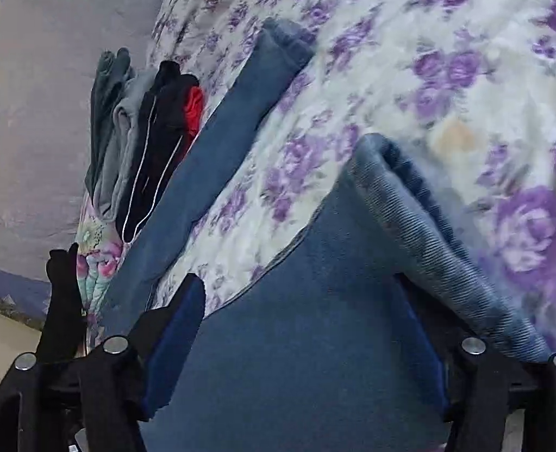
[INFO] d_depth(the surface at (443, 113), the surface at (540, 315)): 48mm
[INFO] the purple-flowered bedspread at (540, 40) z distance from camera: 82mm
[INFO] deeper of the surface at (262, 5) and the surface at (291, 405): The surface at (262, 5)
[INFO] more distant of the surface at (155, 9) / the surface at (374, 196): The surface at (155, 9)
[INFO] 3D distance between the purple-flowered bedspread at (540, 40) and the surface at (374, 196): 93mm
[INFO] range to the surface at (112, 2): 599mm
